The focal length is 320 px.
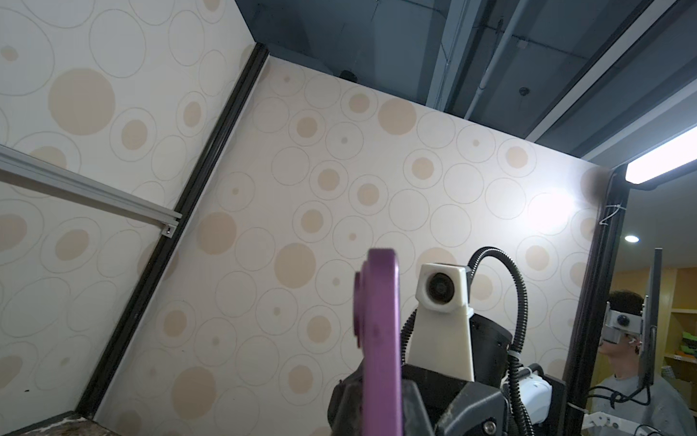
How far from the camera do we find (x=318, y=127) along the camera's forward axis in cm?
91.1

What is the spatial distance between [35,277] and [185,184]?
1.126 ft

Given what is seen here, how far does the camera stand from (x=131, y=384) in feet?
2.667

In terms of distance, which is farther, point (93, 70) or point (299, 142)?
point (299, 142)

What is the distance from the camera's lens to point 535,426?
0.449 metres

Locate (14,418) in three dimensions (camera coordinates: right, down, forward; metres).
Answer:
(-0.613, 0.346, 0.660)

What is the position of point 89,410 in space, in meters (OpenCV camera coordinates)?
(-0.575, 0.401, 0.784)

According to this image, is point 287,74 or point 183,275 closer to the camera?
point 183,275

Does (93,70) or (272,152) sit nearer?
(93,70)

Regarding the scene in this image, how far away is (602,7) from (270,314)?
3.093 metres

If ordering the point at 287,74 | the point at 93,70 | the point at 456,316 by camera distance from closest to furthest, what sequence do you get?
the point at 456,316 < the point at 93,70 < the point at 287,74

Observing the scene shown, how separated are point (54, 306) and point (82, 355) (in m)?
0.154

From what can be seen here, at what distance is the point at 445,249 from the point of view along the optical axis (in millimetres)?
802

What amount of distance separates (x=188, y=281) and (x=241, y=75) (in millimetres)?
543

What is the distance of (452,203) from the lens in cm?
82.3

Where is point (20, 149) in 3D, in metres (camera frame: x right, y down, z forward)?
(-0.483, -0.096, 0.525)

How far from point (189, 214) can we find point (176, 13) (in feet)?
1.410

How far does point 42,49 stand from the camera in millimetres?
504

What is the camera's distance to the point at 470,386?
20.2cm

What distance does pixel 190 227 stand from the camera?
0.884m

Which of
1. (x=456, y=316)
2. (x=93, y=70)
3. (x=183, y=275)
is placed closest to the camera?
(x=456, y=316)

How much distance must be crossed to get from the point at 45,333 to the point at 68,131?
364mm

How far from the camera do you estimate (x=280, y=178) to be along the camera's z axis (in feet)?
2.915
